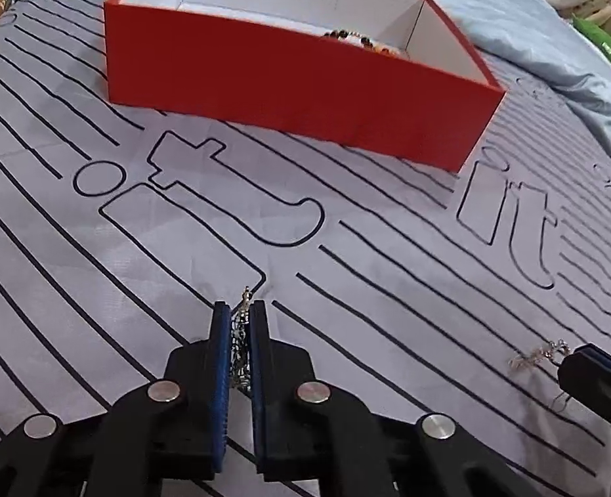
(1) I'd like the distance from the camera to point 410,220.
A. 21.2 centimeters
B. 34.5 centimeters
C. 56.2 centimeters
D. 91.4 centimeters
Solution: A.
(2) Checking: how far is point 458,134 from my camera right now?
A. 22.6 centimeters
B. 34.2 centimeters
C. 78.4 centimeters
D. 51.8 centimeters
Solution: A.
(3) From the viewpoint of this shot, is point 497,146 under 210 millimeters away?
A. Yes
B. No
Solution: B.
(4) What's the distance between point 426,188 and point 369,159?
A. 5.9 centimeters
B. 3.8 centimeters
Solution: B.
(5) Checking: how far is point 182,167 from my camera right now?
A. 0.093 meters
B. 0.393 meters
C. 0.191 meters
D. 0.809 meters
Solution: C.
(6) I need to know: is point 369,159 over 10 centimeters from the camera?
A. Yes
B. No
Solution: A.
